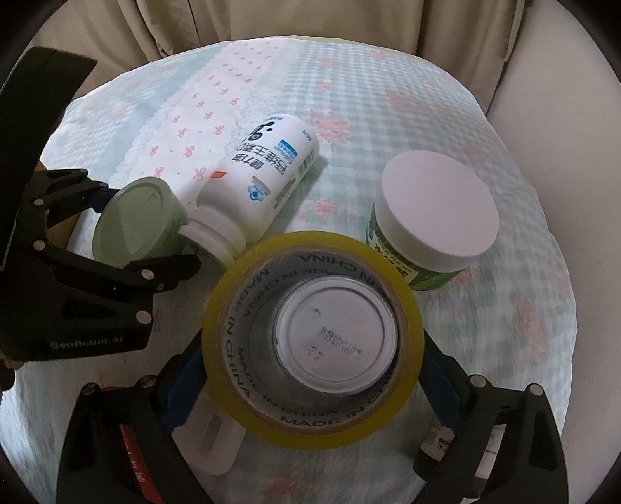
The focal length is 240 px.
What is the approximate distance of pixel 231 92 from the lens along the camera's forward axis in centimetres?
23.7

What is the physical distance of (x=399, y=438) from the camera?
0.12m

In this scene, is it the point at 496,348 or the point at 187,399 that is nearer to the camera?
the point at 187,399

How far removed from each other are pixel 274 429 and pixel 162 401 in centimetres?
4.5

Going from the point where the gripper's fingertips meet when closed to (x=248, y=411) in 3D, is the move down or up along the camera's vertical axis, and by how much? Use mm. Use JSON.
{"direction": "down", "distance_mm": 24}

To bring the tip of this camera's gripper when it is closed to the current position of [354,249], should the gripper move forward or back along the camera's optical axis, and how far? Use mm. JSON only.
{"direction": "back", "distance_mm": 26}

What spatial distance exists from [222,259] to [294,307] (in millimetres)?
57

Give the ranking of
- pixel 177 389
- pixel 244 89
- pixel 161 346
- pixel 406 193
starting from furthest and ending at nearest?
pixel 244 89, pixel 161 346, pixel 406 193, pixel 177 389

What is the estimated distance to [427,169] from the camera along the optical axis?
0.380 feet

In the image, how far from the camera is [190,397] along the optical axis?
0.249 feet

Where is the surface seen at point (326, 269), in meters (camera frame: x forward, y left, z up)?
(0.108, -0.007, -0.003)

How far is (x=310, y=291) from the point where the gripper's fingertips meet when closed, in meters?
0.05

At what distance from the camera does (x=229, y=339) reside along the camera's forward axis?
9.1 centimetres

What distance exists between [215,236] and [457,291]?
0.17 meters

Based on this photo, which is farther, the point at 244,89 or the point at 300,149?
the point at 244,89

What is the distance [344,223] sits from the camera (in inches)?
6.74

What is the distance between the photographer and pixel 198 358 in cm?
8.7

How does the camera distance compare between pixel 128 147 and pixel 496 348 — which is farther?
pixel 128 147

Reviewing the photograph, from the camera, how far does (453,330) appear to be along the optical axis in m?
0.14

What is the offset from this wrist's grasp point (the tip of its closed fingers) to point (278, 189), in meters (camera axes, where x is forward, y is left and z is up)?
(0.017, 0.021, 0.083)

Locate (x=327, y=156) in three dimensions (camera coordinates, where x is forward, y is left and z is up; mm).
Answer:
(196, -16, 94)

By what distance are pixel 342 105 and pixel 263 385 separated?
0.28 meters

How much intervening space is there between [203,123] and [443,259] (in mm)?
264

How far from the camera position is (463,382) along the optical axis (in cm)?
6.6

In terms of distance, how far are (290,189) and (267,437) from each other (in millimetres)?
145

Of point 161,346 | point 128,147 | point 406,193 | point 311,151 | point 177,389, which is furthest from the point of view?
point 128,147

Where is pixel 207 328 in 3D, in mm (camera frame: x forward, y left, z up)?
(91, 43, -28)
